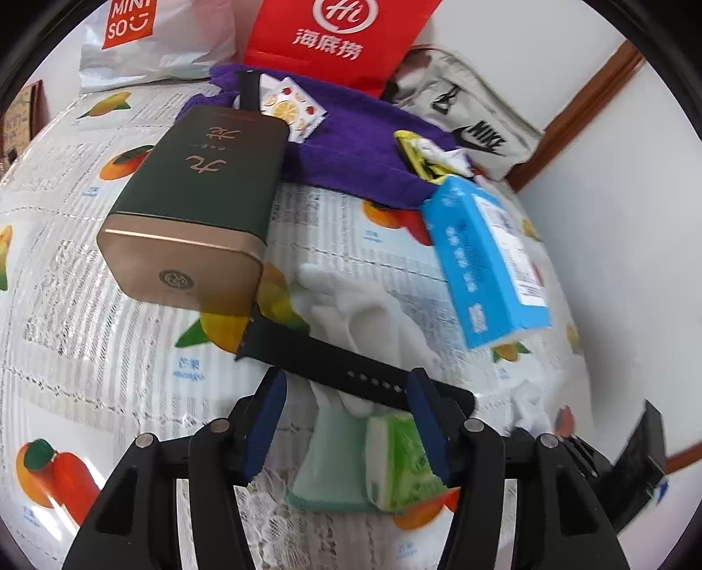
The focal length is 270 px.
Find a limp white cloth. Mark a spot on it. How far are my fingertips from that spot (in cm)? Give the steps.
Where the fingertips would meet: at (346, 374), depth ≈ 13.1 cm
Limp white cloth: at (354, 315), depth ≈ 13.3 cm
Ahead = object depth − fingertip depth = 13.3 − 13.1 = 0.2 cm
Right of the fingertips ≈ 0.4 cm
Down from the fingertips ≈ -2.9 cm
Straight-line distance = √(ahead² + right² + down²) = √(0.2² + 0.4² + (-2.9)²) = 2.9 cm
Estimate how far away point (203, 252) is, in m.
0.094
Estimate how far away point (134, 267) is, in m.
0.094
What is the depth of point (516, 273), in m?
0.194
